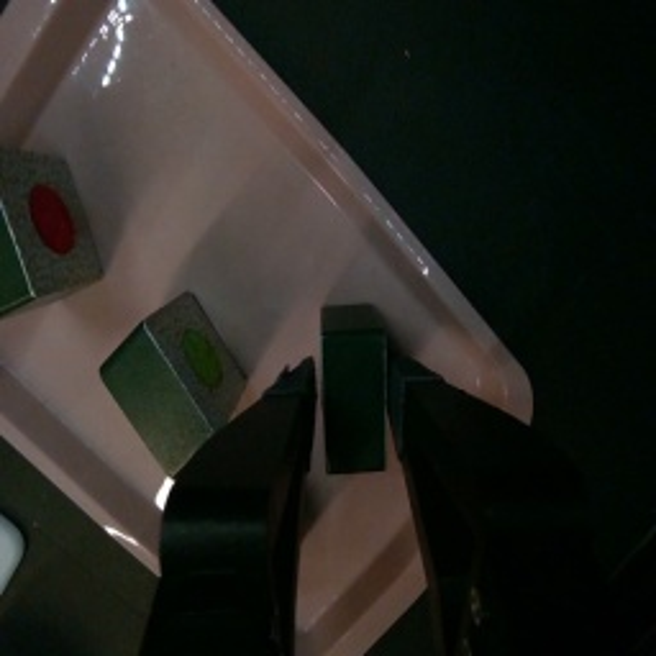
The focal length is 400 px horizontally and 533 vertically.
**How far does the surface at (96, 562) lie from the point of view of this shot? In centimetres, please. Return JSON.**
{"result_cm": 18.5}

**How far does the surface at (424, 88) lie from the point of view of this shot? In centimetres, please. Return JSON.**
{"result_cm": 14.9}

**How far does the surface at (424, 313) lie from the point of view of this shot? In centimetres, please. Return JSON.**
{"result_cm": 16.3}

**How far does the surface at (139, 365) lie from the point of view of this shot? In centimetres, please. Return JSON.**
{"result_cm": 12.6}

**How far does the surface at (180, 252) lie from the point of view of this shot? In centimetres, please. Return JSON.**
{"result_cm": 16.0}

